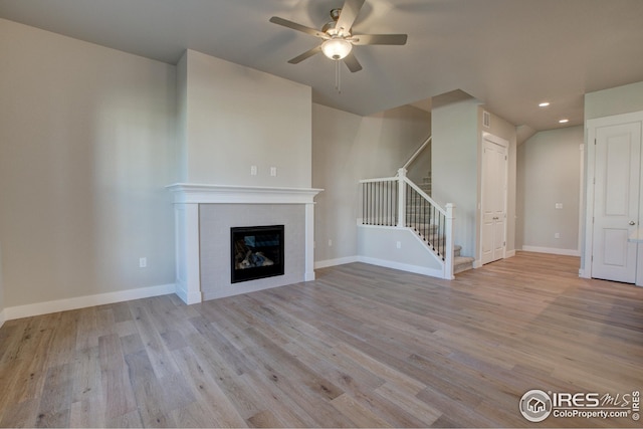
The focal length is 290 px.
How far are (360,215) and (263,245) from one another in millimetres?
2412

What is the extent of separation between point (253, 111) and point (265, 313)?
251 cm

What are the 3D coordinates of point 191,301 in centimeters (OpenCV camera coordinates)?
(-147, 98, 332)

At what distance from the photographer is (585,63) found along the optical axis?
3.49 metres

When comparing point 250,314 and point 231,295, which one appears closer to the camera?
point 250,314

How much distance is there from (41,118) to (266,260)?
9.31ft

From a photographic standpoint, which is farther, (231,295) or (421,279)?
(421,279)

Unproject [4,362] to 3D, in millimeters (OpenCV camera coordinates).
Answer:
(-2268, 1057, 2107)

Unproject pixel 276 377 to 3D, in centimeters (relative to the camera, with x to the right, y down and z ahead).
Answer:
(-29, 107, 194)

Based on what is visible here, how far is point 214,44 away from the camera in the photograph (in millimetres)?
3191

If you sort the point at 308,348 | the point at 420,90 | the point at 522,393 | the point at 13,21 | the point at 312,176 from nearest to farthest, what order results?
the point at 522,393, the point at 308,348, the point at 13,21, the point at 420,90, the point at 312,176

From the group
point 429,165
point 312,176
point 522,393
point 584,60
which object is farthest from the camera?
point 429,165

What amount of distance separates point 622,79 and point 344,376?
5.23 m

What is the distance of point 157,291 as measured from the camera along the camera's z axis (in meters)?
3.64

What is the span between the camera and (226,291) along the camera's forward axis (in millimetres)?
3617

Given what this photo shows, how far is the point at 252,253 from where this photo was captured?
3.95 meters

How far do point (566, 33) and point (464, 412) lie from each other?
3487 mm

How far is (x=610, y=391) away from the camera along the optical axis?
5.93ft

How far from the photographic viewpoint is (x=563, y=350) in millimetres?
2307

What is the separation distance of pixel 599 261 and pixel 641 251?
1.56 feet

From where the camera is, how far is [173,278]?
148 inches

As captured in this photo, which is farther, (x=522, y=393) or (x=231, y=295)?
(x=231, y=295)

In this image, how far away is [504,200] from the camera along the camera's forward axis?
6008mm
